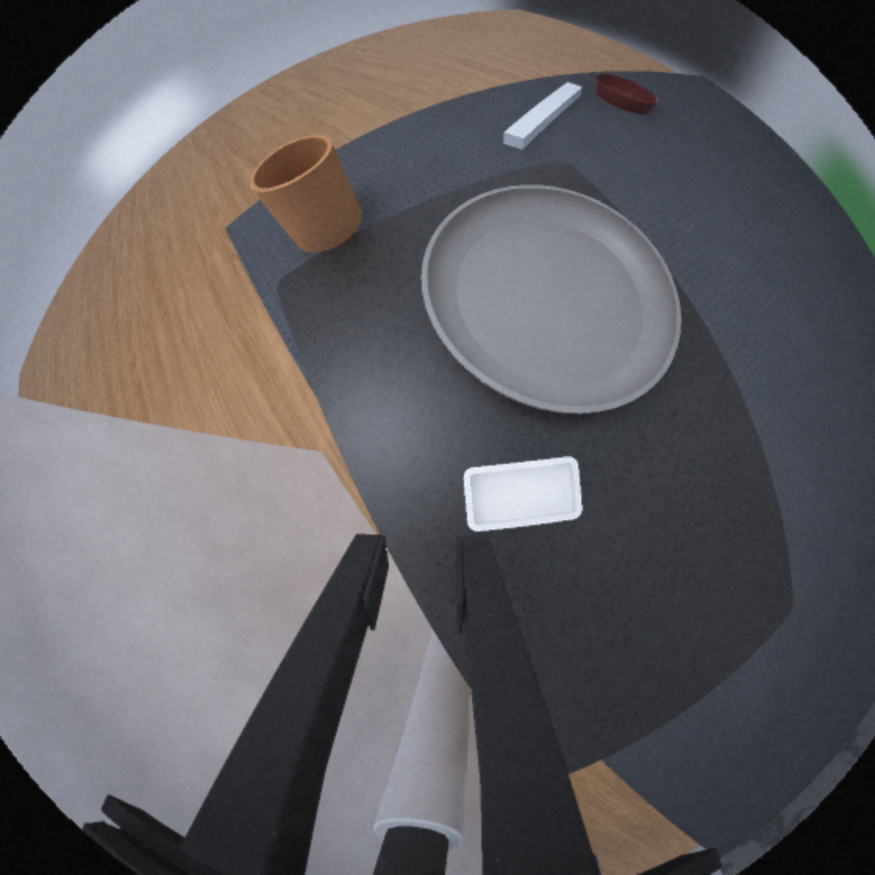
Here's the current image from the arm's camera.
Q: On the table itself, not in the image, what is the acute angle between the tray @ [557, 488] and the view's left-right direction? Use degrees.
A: 5
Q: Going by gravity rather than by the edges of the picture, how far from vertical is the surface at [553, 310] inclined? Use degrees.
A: 90
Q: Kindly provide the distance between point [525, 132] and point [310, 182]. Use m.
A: 0.218
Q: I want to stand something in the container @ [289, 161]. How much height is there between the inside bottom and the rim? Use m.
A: 0.075
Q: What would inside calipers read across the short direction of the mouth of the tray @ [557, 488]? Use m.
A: 0.030
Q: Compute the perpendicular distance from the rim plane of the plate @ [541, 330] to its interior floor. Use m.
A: 0.022
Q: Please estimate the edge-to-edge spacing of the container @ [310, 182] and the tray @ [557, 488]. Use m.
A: 0.205
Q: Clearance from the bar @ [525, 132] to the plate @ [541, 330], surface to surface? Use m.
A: 0.089
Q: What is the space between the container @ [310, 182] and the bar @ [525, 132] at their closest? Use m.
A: 0.160
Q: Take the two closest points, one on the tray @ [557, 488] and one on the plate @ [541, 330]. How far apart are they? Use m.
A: 0.026
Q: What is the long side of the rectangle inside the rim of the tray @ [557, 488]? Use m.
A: 0.062
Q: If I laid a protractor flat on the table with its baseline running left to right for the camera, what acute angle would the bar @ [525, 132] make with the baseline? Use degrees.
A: 58
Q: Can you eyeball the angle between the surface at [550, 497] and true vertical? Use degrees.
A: 90
